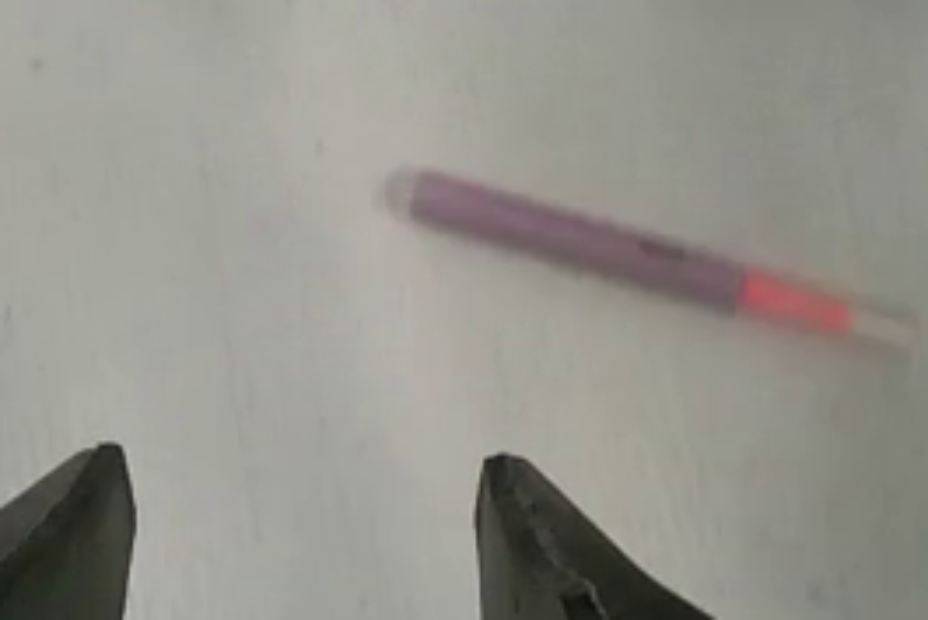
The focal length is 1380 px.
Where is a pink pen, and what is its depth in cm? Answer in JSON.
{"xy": [453, 204], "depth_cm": 31.4}
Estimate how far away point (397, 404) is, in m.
0.313
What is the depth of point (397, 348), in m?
0.315
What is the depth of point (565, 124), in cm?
32.0
